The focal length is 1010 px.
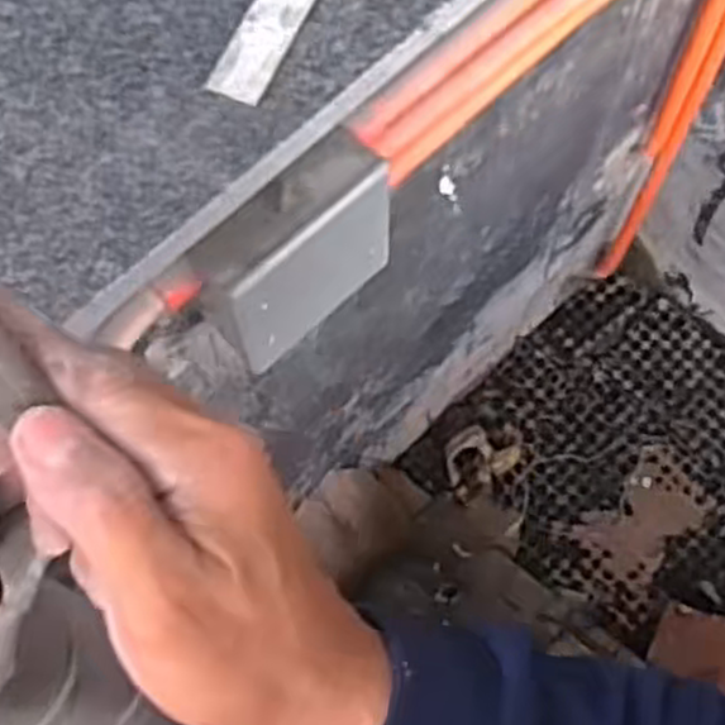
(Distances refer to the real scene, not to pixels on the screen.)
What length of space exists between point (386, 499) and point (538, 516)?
26.7 centimetres

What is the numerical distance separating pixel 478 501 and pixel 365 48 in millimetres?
1106

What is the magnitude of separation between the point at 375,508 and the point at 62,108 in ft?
3.27

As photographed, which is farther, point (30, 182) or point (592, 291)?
point (592, 291)

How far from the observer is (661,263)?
5.271 feet

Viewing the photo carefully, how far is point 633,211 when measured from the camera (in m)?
1.40

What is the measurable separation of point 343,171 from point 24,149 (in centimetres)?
17.1

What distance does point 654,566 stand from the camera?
150.7cm

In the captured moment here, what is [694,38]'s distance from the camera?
3.321 feet

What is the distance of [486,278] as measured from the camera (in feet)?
3.83

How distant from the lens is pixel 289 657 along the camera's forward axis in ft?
0.89

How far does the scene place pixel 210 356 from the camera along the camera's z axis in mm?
728

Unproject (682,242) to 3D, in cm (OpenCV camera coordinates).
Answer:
(47.8, -17.6, 150.4)

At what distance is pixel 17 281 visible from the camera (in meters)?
0.44

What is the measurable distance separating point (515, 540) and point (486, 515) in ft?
0.19

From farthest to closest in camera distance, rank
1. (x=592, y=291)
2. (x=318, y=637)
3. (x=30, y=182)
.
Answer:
(x=592, y=291) → (x=30, y=182) → (x=318, y=637)

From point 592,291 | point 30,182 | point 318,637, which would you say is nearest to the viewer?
point 318,637

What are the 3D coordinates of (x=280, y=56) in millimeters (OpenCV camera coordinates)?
(-37, -140, 478)

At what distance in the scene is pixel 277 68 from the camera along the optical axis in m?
0.47

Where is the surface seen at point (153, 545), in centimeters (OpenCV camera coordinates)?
(-5.2, 4.7, 25.4)

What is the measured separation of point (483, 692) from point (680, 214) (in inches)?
50.35
